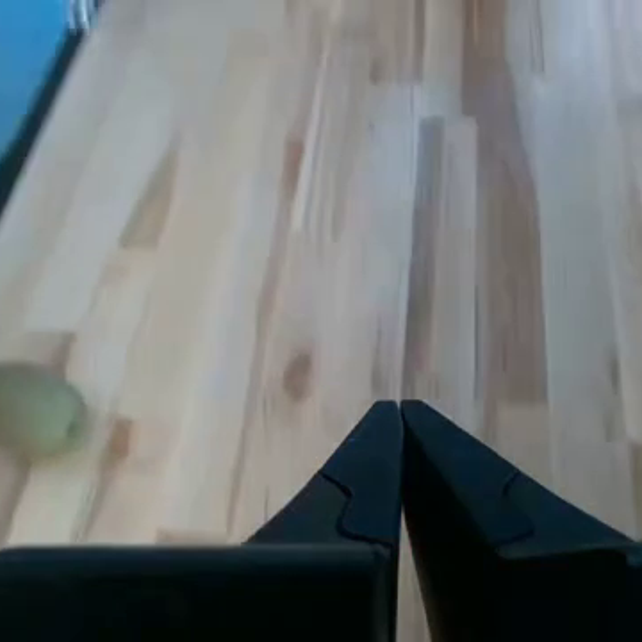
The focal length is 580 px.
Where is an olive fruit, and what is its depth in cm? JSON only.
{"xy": [25, 405], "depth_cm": 32.0}
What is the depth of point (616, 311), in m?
0.365
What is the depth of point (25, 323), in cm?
39.6
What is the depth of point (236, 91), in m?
0.484
